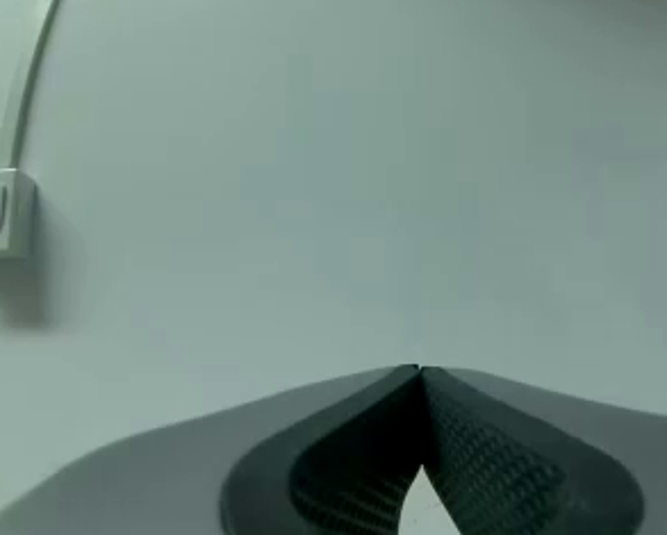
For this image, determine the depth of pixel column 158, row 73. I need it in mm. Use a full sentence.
The camera's distance to pixel column 158, row 73 comes out to 391 mm.

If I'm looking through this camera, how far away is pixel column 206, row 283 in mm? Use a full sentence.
From the lens, pixel column 206, row 283 is about 380 mm away.

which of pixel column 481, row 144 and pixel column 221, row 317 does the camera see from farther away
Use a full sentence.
Of pixel column 481, row 144 and pixel column 221, row 317, the more remote from the camera is pixel column 481, row 144.

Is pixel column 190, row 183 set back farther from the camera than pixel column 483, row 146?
No

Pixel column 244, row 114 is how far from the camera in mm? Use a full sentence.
Measured from the camera, pixel column 244, row 114 is 406 mm away.

